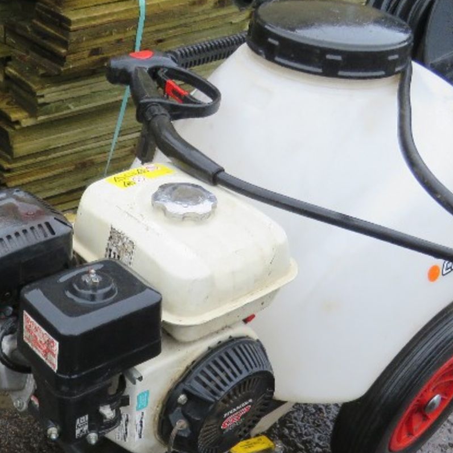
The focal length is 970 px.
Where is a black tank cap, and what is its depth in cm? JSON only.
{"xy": [329, 38], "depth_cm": 143.1}
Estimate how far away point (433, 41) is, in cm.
172.9
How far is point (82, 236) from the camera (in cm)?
137.9
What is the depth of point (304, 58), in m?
1.437
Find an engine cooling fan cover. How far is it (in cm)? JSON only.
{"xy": [219, 399], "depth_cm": 132.7}
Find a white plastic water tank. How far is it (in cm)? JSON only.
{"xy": [357, 174], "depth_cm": 147.5}
